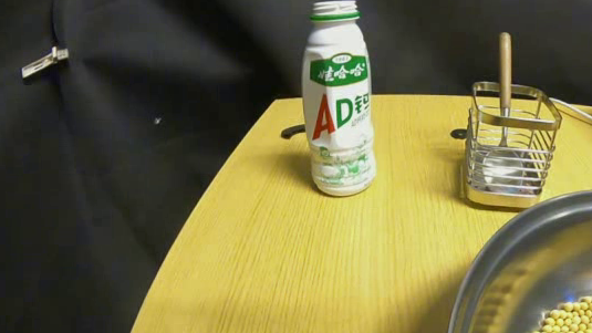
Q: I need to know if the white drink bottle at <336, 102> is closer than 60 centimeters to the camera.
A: Yes
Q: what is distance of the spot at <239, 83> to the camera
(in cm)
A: 62.5
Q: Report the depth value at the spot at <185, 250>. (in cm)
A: 29.7
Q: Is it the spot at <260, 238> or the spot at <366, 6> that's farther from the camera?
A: spot at <366, 6>
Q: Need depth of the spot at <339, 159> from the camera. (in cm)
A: 31.1
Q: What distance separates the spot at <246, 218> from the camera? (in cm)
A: 32.5
